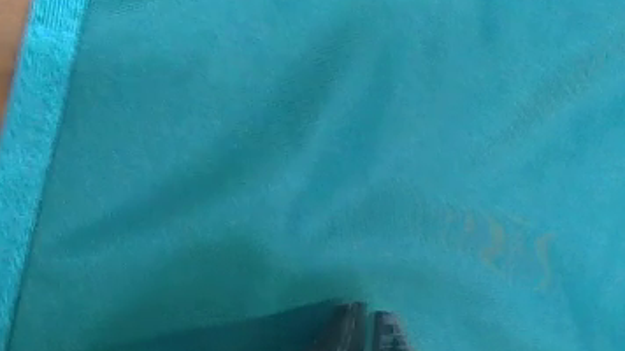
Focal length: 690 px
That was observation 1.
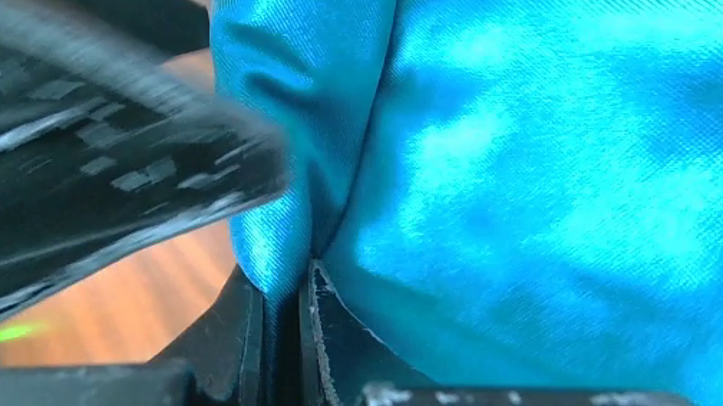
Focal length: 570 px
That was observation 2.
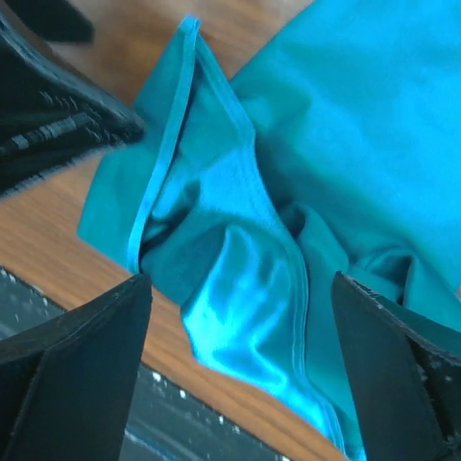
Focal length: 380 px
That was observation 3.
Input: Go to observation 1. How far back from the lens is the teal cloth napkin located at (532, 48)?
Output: about 0.176 metres
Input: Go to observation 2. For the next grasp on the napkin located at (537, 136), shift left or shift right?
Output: right
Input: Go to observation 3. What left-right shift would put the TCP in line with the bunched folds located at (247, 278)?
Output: 0.003 metres to the right
